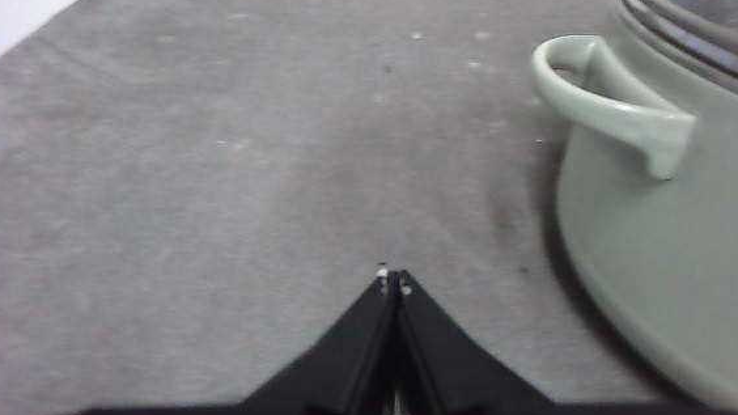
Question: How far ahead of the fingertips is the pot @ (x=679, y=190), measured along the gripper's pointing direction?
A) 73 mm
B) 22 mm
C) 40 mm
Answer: A) 73 mm

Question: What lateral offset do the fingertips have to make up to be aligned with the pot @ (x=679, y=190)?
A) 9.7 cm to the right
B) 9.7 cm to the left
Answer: A) 9.7 cm to the right

